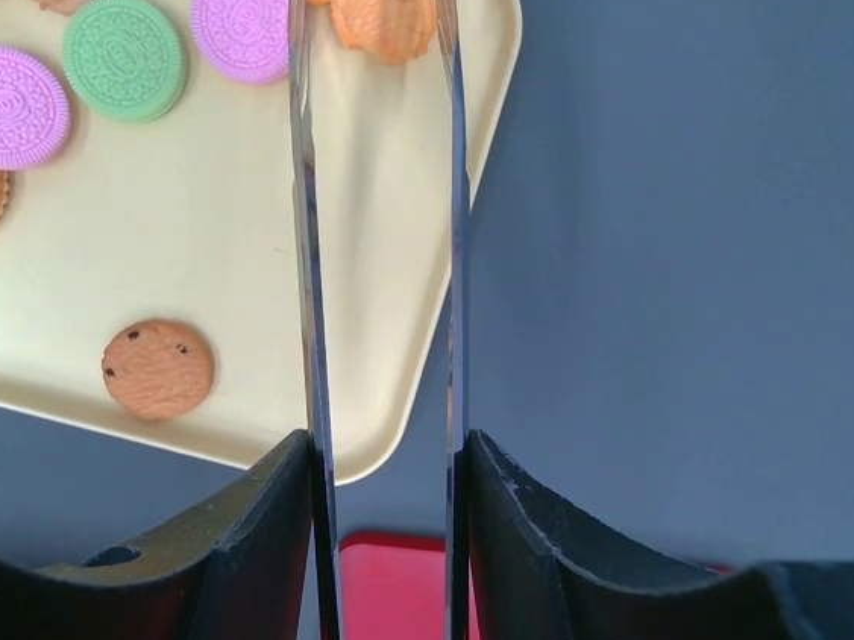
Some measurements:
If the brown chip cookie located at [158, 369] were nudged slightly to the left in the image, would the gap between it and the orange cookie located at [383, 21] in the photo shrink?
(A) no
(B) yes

A

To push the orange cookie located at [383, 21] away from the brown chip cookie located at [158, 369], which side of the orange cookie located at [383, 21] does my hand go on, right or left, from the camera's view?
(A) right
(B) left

B

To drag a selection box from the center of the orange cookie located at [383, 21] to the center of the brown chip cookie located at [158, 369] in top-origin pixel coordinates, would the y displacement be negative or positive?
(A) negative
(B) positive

B

